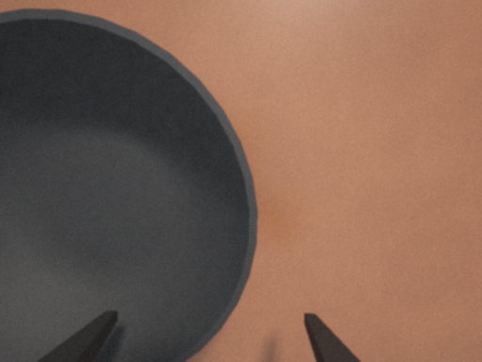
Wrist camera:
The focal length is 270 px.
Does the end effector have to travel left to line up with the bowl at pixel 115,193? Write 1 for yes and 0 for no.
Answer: 1
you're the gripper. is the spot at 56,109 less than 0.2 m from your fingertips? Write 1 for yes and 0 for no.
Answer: 1
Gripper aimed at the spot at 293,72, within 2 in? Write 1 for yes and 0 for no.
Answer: 0
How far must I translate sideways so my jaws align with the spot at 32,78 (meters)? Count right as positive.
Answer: -0.071
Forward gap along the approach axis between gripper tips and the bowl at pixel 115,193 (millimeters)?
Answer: 30
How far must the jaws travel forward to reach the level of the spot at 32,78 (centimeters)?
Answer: 1.7
